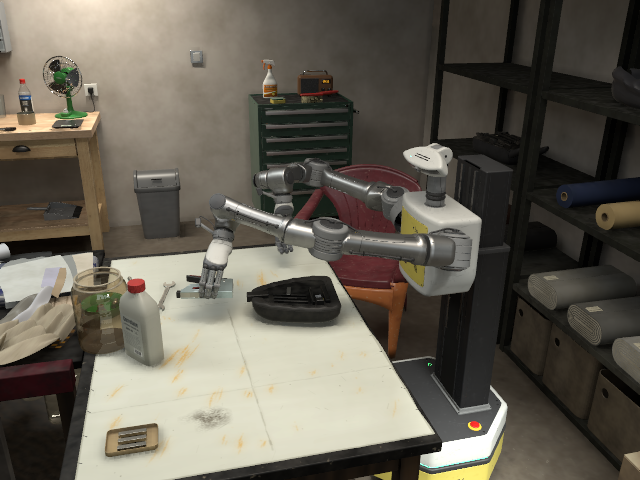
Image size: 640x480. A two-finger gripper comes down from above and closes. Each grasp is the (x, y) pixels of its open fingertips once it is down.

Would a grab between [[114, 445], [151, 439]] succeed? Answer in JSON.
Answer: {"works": true}

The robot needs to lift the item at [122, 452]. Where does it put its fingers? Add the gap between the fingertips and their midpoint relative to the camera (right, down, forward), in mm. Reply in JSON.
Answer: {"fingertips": [[112, 446], [153, 438]], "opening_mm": 86, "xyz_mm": [-410, 443, 1301]}

